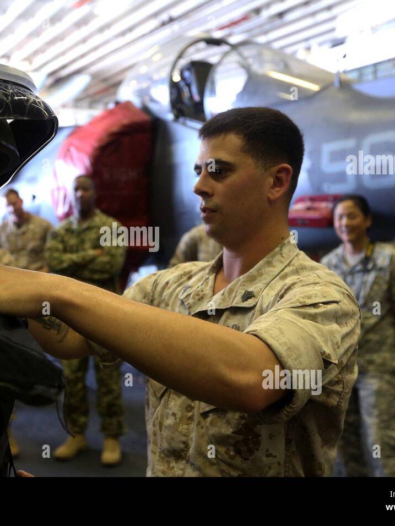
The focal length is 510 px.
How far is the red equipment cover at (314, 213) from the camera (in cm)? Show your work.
Opposite edges: (290, 225), (341, 194)
Physical size ≈ 34.3 cm
Size in the image = √((341 - 290)² + (225 - 194)²) = 60 px
Depth = focal length · physical size / size in the image = 510 · 34.3 / 60 = 291.6 cm
